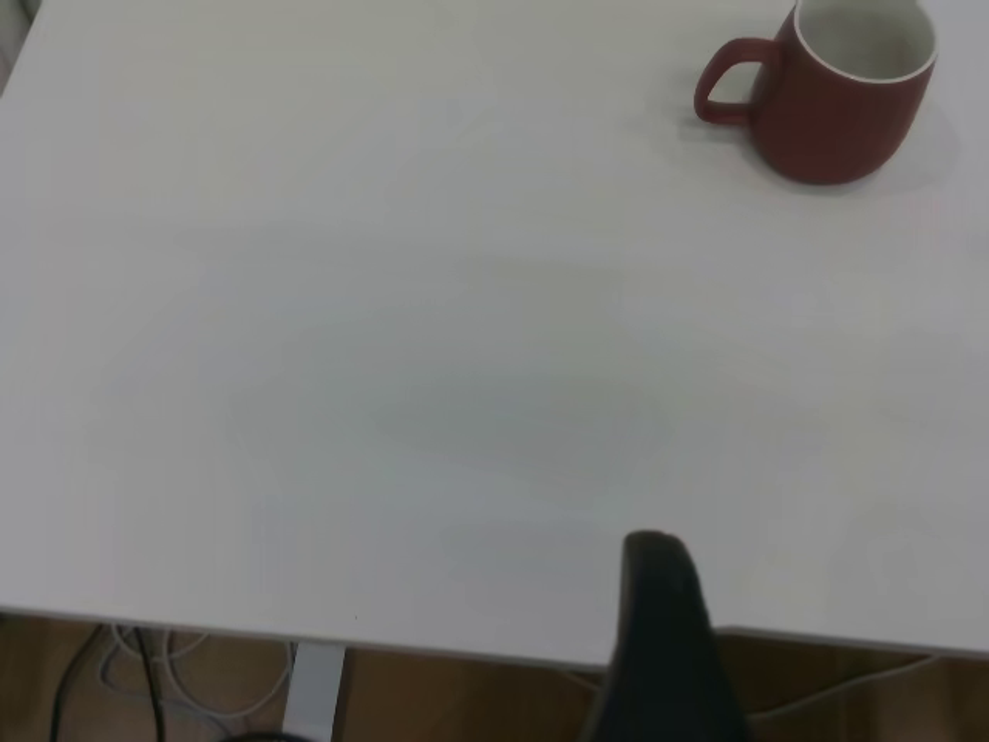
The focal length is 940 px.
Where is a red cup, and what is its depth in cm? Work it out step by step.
Pixel: (844, 87)
Edges: (696, 91), (924, 91)
Size in the image = 924 - 696 = 228 px
True size ~ 12.1 cm
Distance from the camera = focal length * true size / size in the image = 940 * 12.1 / 228 = 49.9 cm
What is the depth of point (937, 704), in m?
1.302
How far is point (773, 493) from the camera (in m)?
0.476
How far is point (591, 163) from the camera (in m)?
0.559
